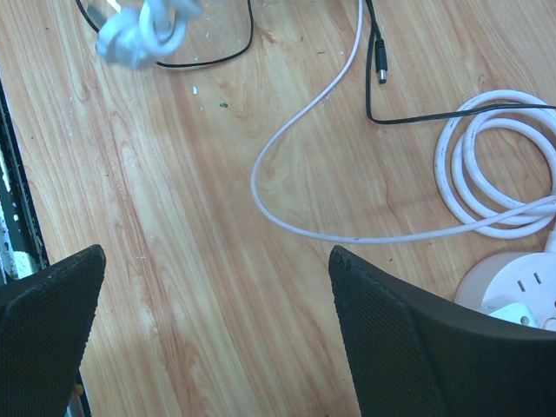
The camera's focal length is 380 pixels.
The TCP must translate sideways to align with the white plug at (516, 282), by nineteen centimetres to the right.
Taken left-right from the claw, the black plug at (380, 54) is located twelve centimetres to the right.
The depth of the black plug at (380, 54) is twenty-nine centimetres.
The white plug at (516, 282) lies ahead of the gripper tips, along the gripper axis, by four centimetres.
